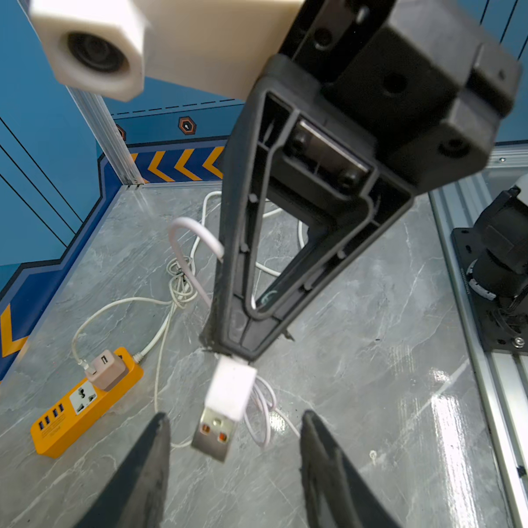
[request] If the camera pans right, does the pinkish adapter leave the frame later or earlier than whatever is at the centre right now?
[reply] earlier
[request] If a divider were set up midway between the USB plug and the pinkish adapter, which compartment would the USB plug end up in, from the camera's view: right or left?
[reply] right
